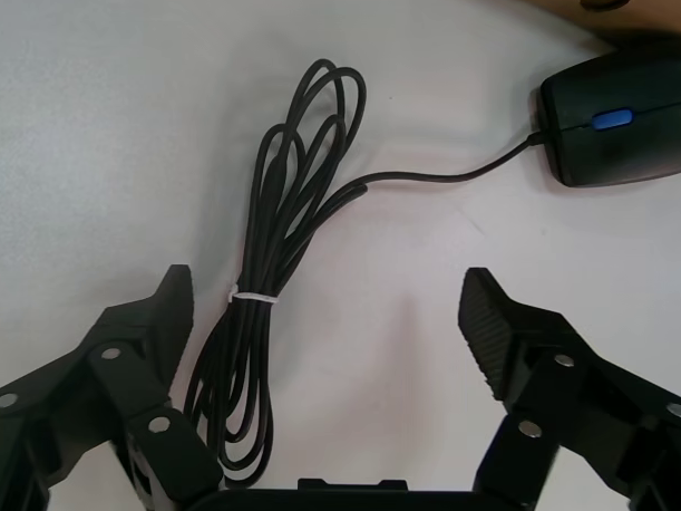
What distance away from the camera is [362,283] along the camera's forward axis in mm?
188

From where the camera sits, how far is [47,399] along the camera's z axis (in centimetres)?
8.9

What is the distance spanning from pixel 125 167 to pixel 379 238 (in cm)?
9.5

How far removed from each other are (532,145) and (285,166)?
109 mm

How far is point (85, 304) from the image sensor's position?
0.498ft

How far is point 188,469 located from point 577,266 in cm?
19.2

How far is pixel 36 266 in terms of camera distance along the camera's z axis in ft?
0.48

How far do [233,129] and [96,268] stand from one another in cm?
6.6

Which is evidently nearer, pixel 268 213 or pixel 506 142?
pixel 268 213

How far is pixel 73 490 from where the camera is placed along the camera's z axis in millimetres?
152

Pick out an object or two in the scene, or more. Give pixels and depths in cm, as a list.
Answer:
- black mouse (632, 113): 21.2 cm

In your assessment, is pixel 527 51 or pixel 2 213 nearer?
pixel 2 213

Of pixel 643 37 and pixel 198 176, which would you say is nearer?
pixel 198 176

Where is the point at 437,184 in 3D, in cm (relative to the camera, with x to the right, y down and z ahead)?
(3.8, -2.8, 19.9)

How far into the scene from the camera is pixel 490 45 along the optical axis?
20.4cm

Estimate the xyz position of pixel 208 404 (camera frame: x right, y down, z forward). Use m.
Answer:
(-0.045, 0.050, 0.161)

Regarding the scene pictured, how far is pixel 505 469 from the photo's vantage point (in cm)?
8.0

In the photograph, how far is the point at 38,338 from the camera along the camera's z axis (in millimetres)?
145
